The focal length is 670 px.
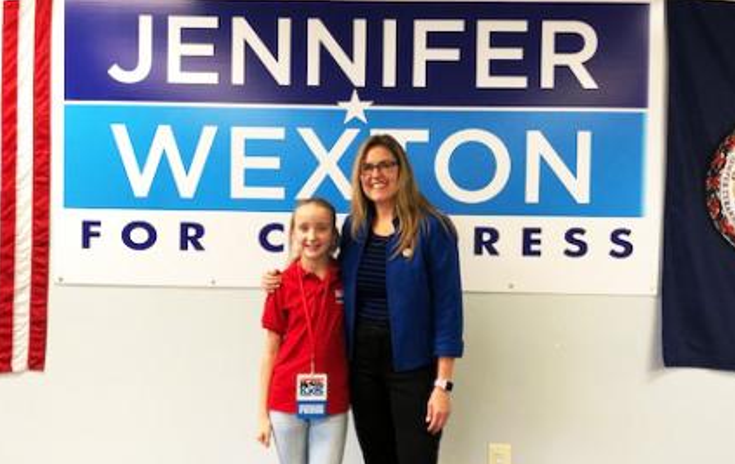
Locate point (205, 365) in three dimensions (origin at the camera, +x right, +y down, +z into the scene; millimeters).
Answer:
(-640, 530, 2609)

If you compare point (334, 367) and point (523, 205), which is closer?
point (334, 367)

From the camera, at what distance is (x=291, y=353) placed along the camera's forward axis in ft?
6.85

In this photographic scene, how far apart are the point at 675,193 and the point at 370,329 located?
1.34m

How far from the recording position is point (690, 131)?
259 cm

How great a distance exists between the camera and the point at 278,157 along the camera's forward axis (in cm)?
260

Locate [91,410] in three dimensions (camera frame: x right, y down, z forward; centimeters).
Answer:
(-110, 71, 260)

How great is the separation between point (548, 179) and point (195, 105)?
1385mm

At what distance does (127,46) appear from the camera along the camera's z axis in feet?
8.56

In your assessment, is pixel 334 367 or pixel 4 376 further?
pixel 4 376

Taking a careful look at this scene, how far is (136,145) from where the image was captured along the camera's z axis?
2596 mm

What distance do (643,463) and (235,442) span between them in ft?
5.26

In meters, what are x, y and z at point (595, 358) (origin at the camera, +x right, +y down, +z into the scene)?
(0.88, 0.50, 2.60)

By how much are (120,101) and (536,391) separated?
1.97 meters

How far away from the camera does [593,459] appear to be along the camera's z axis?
2.59m

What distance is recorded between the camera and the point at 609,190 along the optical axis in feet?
8.50

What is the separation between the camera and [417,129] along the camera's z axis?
260cm

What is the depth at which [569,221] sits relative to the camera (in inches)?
102

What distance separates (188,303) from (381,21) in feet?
4.33

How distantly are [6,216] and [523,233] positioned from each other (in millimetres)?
2021
